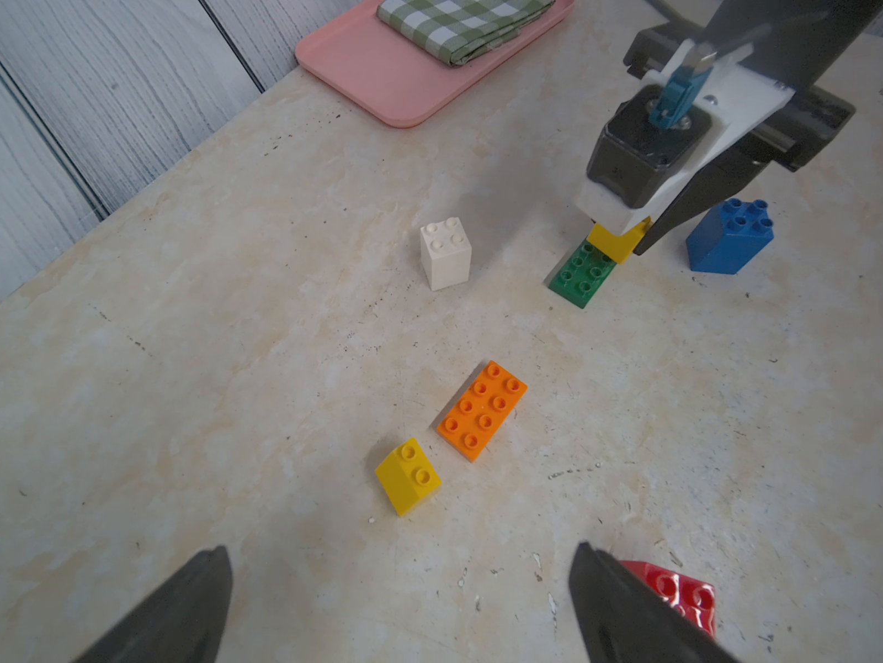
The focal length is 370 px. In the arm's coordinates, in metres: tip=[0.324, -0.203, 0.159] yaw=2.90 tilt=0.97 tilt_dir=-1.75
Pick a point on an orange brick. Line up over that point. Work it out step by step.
Orange brick: at (492, 396)
Going straight down, the gripper lands at: (410, 557)
Offset right in the picture ≈ 0.059 m
Offset up in the picture ≈ 0.089 m
Picture right, in the arm's axes = (cos(yaw), sin(yaw)) = (cos(2.90), sin(2.90)) = (-0.971, 0.239)
Picture up, in the arm's axes = (-sin(yaw), cos(yaw)) = (-0.239, -0.971)
Move = offset right × picture right + offset up × picture up = 0.059 × (-0.971, 0.239) + 0.089 × (-0.239, -0.971) = (-0.079, -0.072) m
Goal = tip + move = (0.324, -0.203) + (-0.079, -0.072) = (0.245, -0.275) m
Distance to move = √((-0.079)² + (-0.072)²) = 0.107 m
Lined up before the move (within 0.02 m)? 0.107 ≥ 0.02, so no
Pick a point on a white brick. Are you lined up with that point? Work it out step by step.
White brick: at (444, 240)
Going straight down, the gripper lands at: (410, 557)
Offset right in the picture ≈ 0.035 m
Offset up in the picture ≈ 0.194 m
Picture right, in the arm's axes = (cos(yaw), sin(yaw)) = (cos(2.90), sin(2.90)) = (-0.971, 0.239)
Picture up, in the arm's axes = (-sin(yaw), cos(yaw)) = (-0.239, -0.971)
Move = offset right × picture right + offset up × picture up = 0.035 × (-0.971, 0.239) + 0.194 × (-0.239, -0.971) = (-0.080, -0.180) m
Goal = tip + move = (0.324, -0.203) + (-0.080, -0.180) = (0.244, -0.383) m
Distance to move = √((-0.080)² + (-0.180)²) = 0.197 m
Lined up (within 0.02 m)? 0.197 ≥ 0.02, so no
